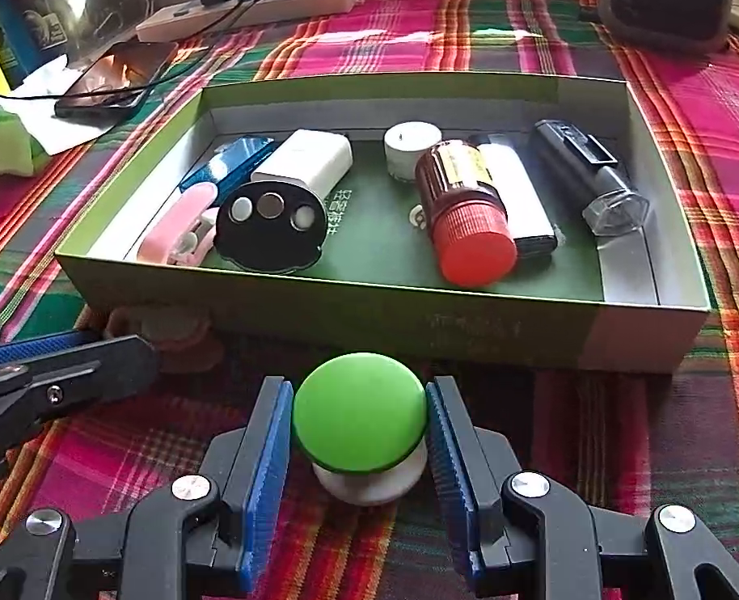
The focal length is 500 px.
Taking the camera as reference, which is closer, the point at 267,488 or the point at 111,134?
the point at 267,488

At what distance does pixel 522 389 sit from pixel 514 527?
0.084m

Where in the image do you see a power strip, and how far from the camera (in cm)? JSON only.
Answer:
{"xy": [263, 10], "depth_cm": 43.5}

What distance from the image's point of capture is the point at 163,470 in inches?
5.97

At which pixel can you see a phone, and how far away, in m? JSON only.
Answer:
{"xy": [119, 77], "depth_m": 0.365}

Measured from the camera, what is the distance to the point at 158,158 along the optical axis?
237mm

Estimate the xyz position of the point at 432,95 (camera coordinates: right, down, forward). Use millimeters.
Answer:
(33, -104, 239)

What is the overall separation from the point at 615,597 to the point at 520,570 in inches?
2.78

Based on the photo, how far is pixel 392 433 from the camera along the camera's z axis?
0.363 ft

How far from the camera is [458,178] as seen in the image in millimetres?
177

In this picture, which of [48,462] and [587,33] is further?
[587,33]

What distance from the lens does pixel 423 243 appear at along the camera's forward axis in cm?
20.3

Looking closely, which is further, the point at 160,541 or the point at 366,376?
the point at 366,376

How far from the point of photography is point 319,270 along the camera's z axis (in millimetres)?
200

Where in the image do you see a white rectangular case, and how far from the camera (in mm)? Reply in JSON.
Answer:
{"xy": [305, 162], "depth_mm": 216}

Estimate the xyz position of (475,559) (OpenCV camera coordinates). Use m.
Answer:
(0.017, 0.041, 0.070)

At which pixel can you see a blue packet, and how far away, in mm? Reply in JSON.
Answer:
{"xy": [228, 162], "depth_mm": 234}

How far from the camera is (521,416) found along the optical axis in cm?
15.0

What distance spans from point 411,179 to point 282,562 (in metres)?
0.170

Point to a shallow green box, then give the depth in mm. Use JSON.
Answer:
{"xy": [382, 311], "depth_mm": 150}

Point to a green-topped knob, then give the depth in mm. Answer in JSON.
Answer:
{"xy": [361, 412], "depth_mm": 115}

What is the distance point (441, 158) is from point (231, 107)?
0.493 feet

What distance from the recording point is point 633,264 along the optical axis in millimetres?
179
